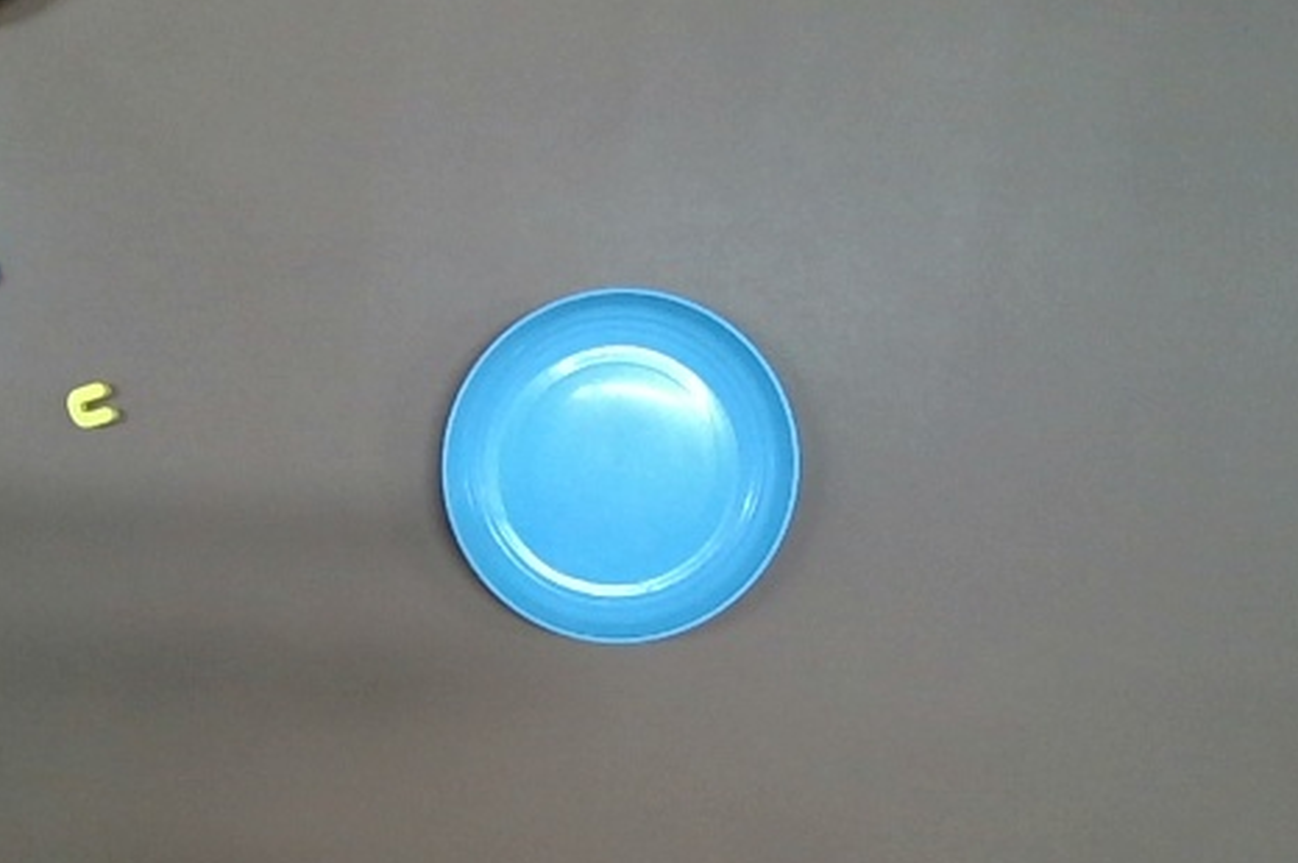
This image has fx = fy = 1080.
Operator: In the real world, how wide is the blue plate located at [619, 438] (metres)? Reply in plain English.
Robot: In reality, the blue plate located at [619, 438] is 0.196 m wide.
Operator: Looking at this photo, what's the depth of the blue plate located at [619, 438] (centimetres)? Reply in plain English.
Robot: Seen from the camera, the blue plate located at [619, 438] lies at a depth of 61.2 cm.
